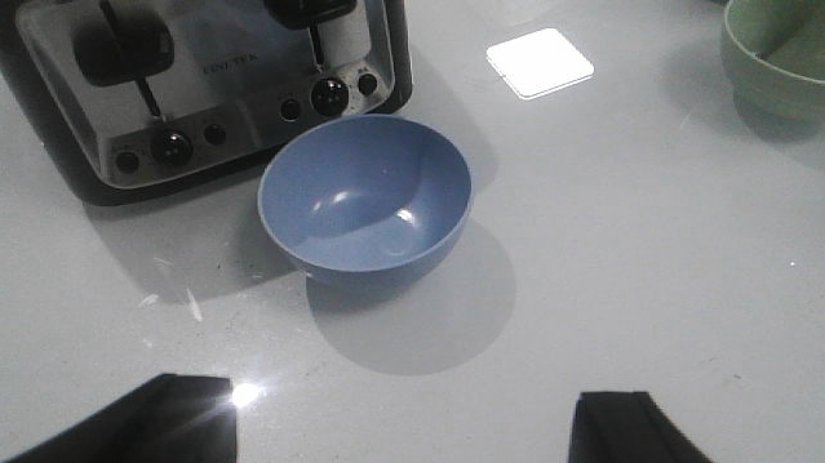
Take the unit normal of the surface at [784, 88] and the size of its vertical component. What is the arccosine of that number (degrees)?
roughly 75°
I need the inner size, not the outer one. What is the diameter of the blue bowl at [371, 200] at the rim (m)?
roughly 0.128 m
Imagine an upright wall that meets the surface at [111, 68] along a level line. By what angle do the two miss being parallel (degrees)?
roughly 61°
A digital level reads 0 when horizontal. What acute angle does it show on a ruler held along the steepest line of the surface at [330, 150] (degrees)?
roughly 72°
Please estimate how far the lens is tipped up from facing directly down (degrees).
roughly 41°
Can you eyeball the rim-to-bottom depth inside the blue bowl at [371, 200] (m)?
roughly 0.057 m
